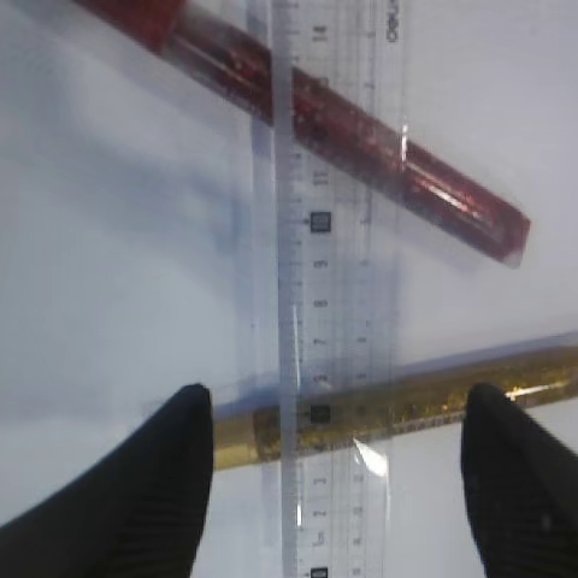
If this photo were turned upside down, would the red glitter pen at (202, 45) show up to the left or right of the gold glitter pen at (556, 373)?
Right.
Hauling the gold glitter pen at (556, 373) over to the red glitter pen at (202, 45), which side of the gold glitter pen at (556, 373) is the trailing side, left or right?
Right.
